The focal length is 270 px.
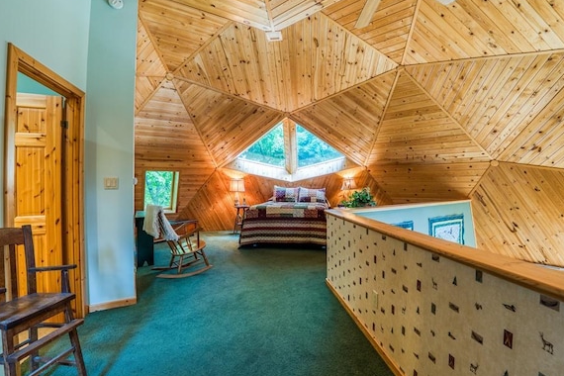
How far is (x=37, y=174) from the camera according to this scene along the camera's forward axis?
240 centimetres

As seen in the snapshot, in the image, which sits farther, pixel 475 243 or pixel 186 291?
pixel 475 243

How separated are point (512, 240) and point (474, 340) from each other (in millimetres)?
4763

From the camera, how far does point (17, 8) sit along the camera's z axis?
1.72m

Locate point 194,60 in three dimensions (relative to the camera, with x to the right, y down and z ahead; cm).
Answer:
(-123, -179, 380)

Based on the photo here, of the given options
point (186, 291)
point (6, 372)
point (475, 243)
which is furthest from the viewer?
point (475, 243)

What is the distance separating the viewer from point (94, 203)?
2.61 metres

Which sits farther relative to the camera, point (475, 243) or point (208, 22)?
point (475, 243)

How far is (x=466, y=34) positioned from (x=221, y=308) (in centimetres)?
363

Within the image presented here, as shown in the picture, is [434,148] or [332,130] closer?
[434,148]

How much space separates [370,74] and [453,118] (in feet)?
4.23

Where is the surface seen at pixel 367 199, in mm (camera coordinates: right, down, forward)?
(1647, 214, 5159)

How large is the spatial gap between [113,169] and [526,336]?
121 inches

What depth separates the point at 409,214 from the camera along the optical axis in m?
3.70

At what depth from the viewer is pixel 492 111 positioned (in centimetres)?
322

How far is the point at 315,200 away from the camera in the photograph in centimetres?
650

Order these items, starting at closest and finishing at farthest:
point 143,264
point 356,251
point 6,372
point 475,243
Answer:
point 6,372 < point 356,251 < point 143,264 < point 475,243

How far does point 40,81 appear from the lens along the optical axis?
2074 millimetres

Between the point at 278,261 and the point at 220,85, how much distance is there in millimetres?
2931

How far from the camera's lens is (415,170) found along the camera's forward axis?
5035 mm

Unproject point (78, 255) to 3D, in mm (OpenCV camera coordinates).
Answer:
(-1797, 597, 2476)

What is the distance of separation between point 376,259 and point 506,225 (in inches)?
158

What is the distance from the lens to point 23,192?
237 cm
